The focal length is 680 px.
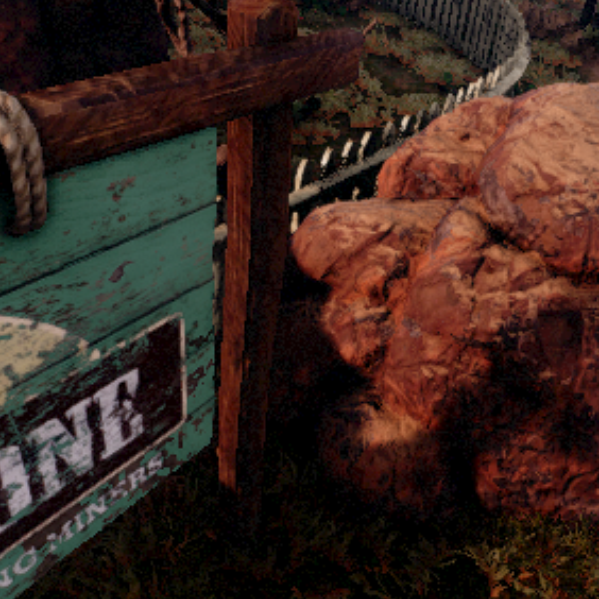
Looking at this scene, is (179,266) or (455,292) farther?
(455,292)

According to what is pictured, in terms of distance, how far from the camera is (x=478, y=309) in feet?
10.1

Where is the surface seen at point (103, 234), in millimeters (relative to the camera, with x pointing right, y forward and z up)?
(-421, 1621, 141)

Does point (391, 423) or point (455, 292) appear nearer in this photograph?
point (455, 292)

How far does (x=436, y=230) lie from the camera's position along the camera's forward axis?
10.8 ft

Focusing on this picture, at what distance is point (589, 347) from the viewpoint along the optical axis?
297cm

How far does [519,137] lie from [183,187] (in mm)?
2186

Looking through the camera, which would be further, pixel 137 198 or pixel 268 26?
pixel 268 26

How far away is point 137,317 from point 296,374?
1.98m

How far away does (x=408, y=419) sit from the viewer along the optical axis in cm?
333

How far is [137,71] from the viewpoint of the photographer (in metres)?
1.55

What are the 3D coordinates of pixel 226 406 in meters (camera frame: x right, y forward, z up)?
(-0.25, 2.62, -0.41)

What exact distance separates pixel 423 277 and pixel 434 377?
0.48 m

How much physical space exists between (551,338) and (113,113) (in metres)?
2.21

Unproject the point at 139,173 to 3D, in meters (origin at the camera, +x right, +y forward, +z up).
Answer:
(-0.34, 1.62, 0.28)

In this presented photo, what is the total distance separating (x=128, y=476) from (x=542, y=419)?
1.96 meters

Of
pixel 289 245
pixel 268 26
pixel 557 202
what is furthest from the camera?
pixel 289 245

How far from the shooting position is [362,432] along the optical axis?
3.32 m

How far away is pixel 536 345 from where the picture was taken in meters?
2.98

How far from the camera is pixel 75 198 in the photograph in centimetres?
152

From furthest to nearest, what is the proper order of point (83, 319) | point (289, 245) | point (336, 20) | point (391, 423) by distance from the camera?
point (336, 20), point (289, 245), point (391, 423), point (83, 319)

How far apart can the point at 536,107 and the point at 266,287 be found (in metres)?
2.07

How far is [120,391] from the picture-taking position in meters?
1.90
